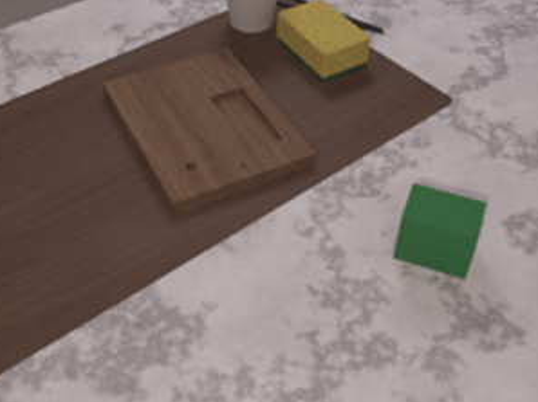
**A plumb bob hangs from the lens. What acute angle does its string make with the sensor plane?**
47°

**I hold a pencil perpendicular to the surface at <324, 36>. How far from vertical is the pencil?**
1°

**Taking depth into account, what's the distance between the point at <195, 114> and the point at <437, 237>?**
266 mm

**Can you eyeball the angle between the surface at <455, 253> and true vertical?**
0°

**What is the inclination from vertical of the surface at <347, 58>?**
0°

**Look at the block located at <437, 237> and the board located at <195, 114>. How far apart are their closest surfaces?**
102 mm

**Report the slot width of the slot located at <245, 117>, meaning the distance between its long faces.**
36 mm

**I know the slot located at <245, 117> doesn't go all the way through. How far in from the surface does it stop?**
8 mm

